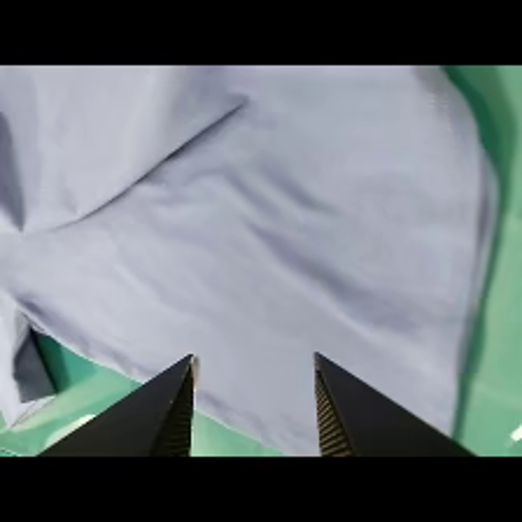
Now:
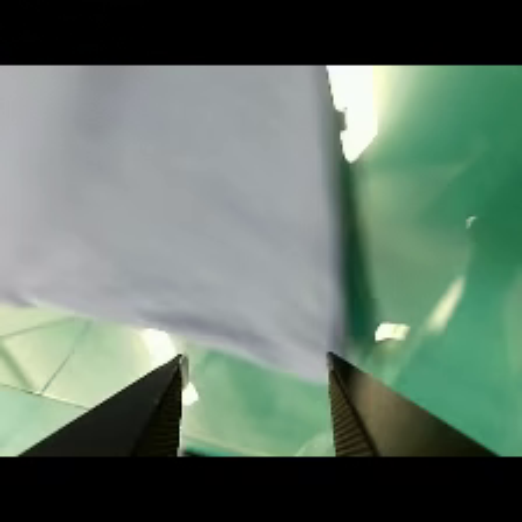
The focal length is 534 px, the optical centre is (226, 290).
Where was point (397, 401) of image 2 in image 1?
on the gripper
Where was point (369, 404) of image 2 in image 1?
on the gripper
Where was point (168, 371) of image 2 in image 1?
on the gripper
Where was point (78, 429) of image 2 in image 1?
on the gripper
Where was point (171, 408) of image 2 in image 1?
on the gripper
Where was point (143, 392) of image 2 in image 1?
on the gripper
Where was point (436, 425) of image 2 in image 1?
on the gripper
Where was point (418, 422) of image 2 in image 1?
on the gripper
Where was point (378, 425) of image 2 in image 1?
on the gripper
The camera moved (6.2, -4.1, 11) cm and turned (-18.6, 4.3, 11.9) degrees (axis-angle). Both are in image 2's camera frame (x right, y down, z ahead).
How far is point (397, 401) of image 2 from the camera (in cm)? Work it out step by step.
In image 1: it moves with the camera, so can't triangulate
Depth ≈ 13.3 cm
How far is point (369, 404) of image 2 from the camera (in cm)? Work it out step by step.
In image 1: it moves with the camera, so can't triangulate
Depth ≈ 13.3 cm
